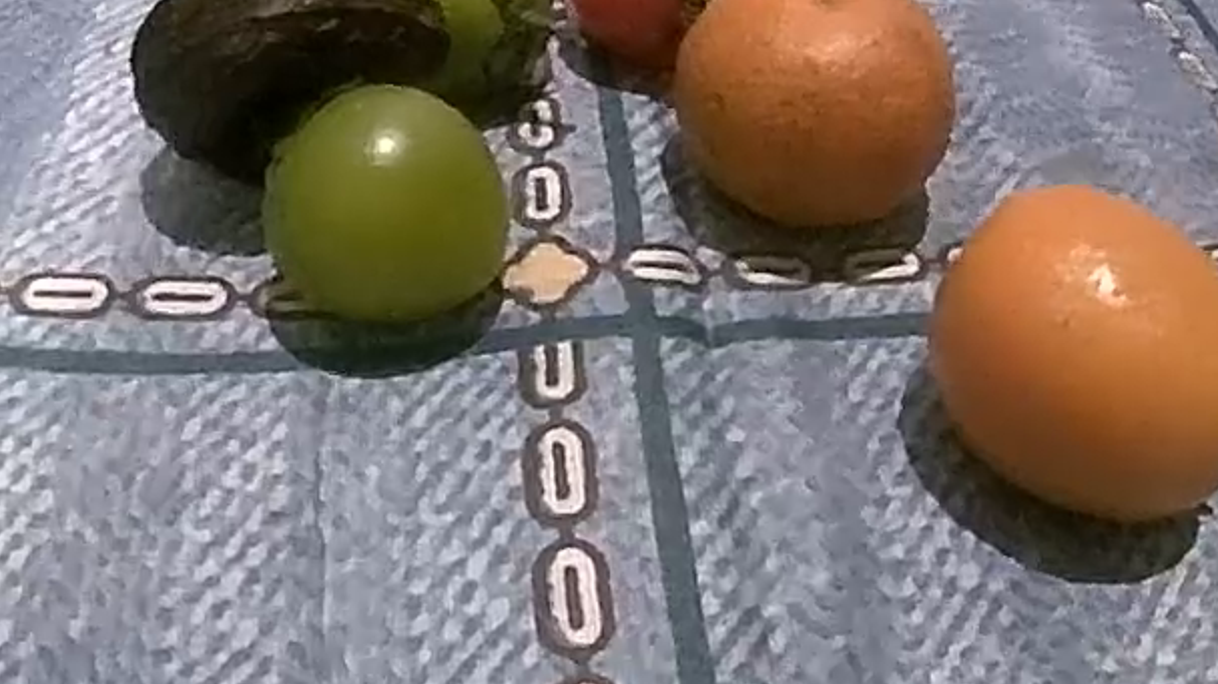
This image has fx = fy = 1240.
Side to side, the width of the small round green tomato at pixel (388, 193) is about 1.1 inches.
Checking the orange fruit at pixel (1090, 348) against the wrinkly dark avocado, the one with less depth is the orange fruit.
